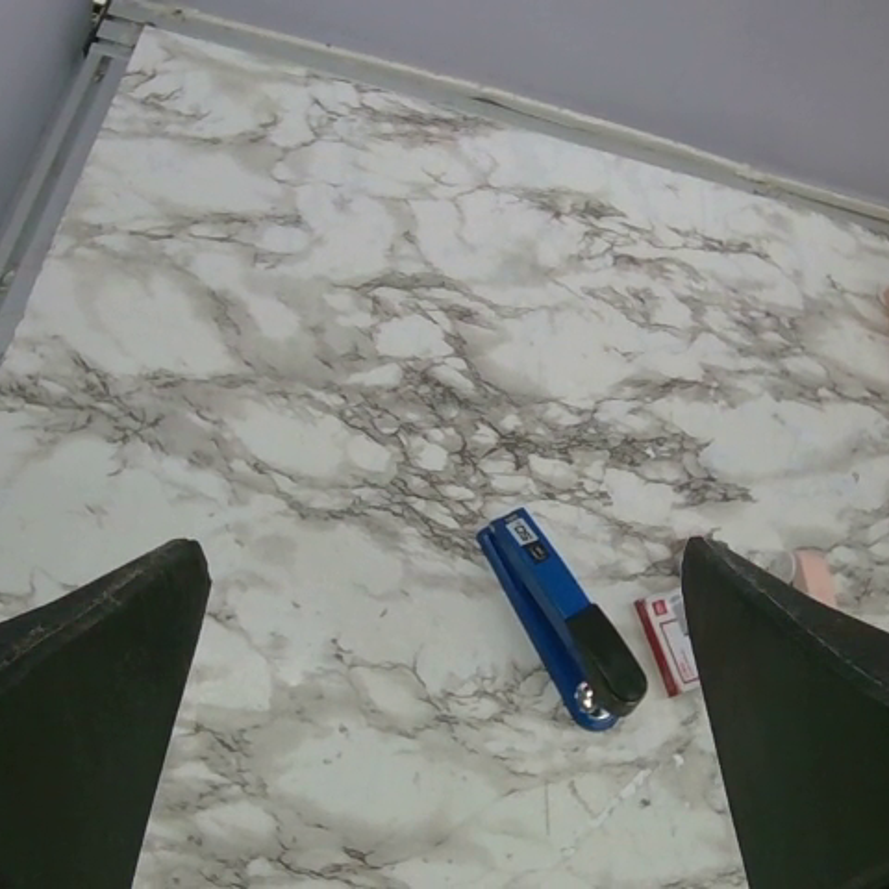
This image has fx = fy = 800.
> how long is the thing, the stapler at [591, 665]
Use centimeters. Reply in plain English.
About 14.3 centimetres.
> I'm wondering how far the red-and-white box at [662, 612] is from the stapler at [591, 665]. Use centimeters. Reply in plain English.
roughly 9.2 centimetres
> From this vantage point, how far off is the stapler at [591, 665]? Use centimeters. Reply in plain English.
48.1 centimetres.
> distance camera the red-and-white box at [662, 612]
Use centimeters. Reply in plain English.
I'd estimate 55.0 centimetres.
